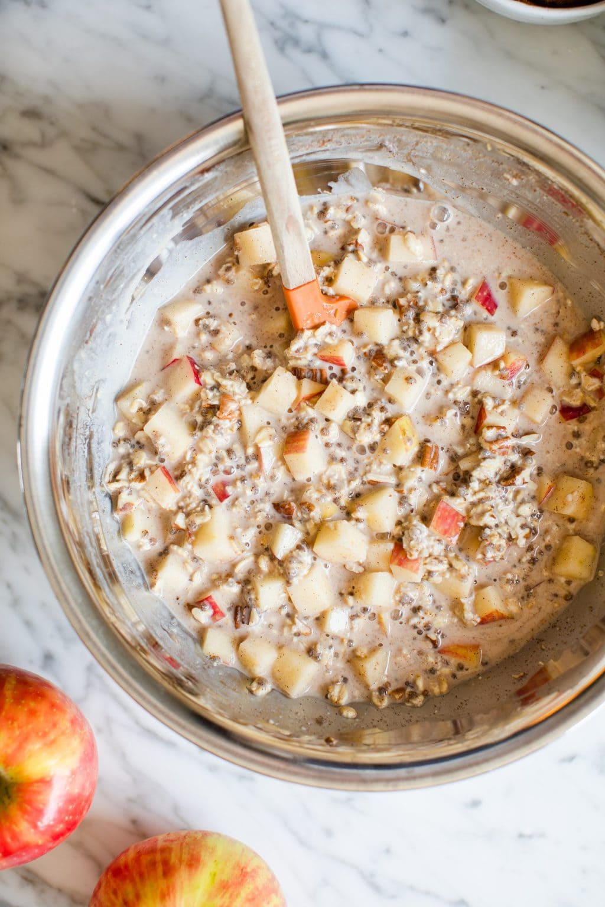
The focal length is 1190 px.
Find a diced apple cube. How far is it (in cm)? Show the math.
Location: (169, 431)
Endpoints: (160, 406), (177, 460)
Size in the image = √((177 − 160)² + (460 − 406)²) = 57 px
Real size ≈ 2.0 cm
Depth = focal length × real size ÷ size in the image = 1190 × 2.0 ÷ 57 = 41.8 cm
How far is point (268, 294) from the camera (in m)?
0.427
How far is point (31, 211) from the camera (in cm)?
42.3
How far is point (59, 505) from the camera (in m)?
0.399
